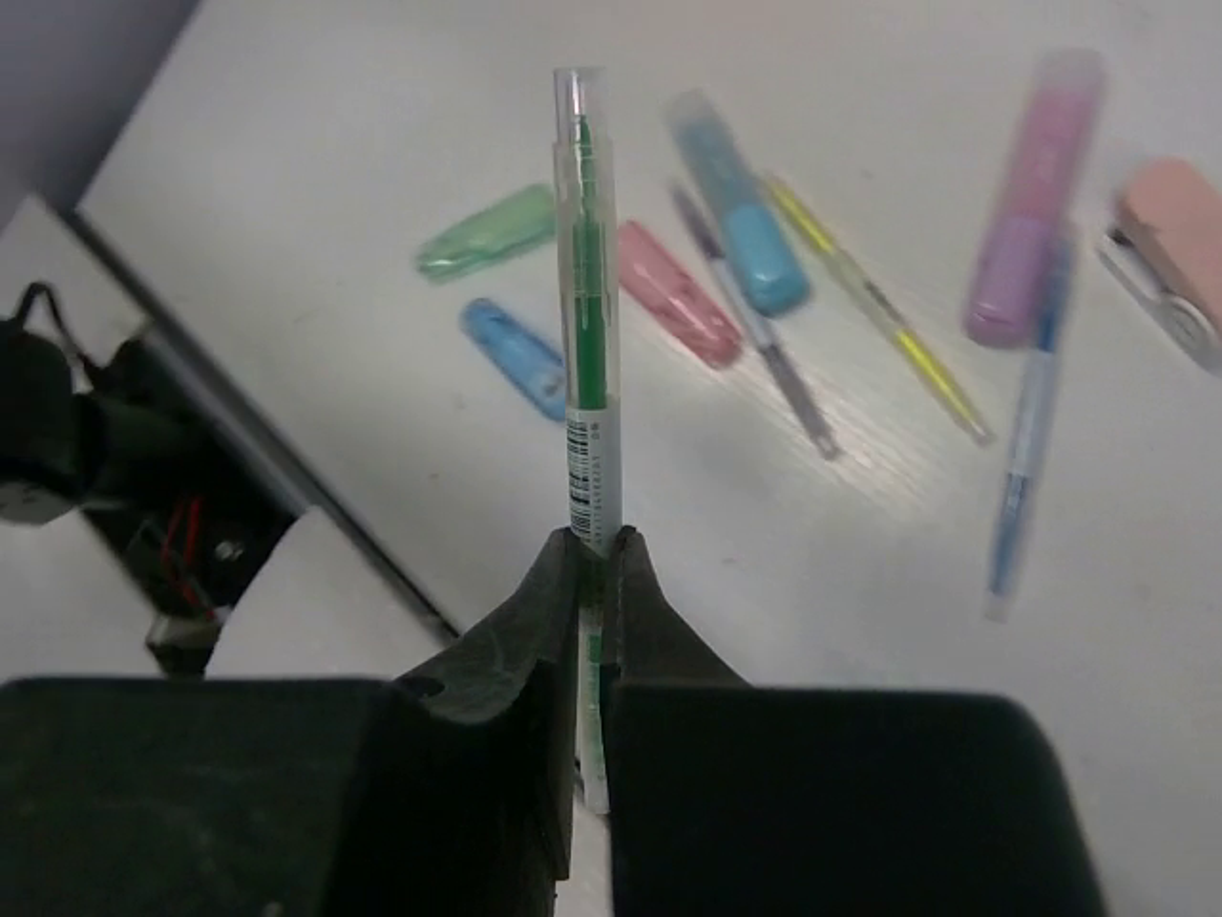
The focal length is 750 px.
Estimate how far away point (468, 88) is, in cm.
42.2
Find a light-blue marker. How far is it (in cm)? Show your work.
Pixel: (1033, 421)
Edge pixels: (998, 599), (1068, 235)
Span in the image = √((1068 − 998)² + (599 − 235)²) = 371 px
Actual span ≈ 14.3 cm
Distance = focal length × actual span ÷ span in the image = 750 × 14.3 ÷ 371 = 28.9 cm
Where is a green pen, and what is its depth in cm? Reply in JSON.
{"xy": [583, 409], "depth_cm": 13.1}
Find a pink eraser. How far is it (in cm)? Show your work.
Pixel: (655, 277)
Edge pixels: (654, 316), (692, 278)
Span in the image = √((692 − 654)² + (316 − 278)²) = 54 px
Actual span ≈ 2.5 cm
Distance = focal length × actual span ÷ span in the image = 750 × 2.5 ÷ 54 = 34.7 cm
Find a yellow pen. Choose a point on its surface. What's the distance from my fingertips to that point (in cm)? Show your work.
Where the fingertips would meet: pixel (598, 549), depth ≈ 14.9 cm
Yellow pen: pixel (930, 371), depth ≈ 30.0 cm
Ahead = object depth − fingertip depth = 30.0 − 14.9 = 15.1 cm
Right of the fingertips ≈ 12.8 cm
Down from the fingertips ≈ -5.2 cm
Straight-line distance = √(ahead² + right² + down²) = √(15.1² + 12.8² + (-5.2)²) = 20.5 cm
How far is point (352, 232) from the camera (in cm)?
43.9
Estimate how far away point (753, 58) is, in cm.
35.6
